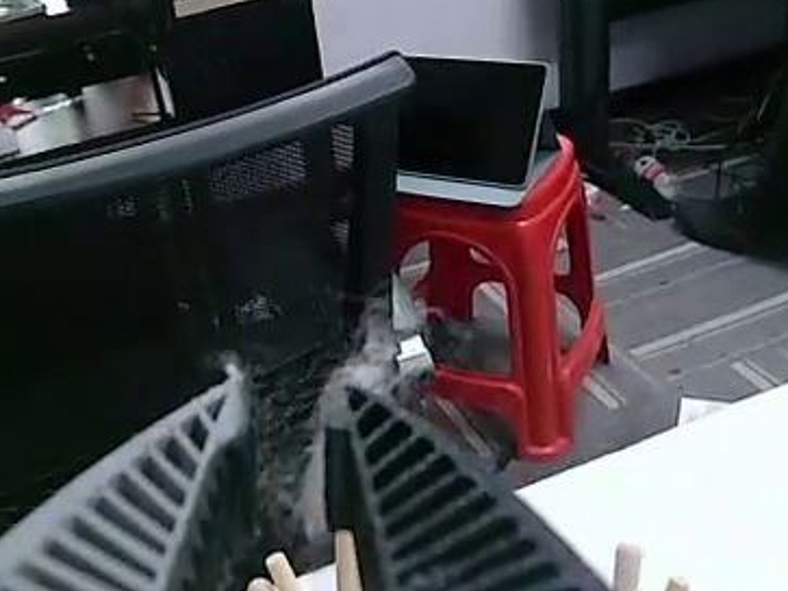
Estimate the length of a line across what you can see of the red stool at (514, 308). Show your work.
Physical span ≈ 39.7 cm
Edge pixels: (485, 207), (557, 455)
Apparent span = √((557 - 485)² + (455 - 207)²) = 258 px
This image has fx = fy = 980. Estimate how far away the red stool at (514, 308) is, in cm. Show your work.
Depth = focal length × physical span / apparent span = 980 × 39.7 / 258 = 150.8 cm
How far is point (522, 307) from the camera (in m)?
1.40
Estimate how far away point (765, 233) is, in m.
1.85
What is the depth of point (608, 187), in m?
2.19
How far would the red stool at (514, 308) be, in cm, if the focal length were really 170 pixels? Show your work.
Depth = focal length × physical span / apparent span = 170 × 39.7 / 258 = 26.2 cm
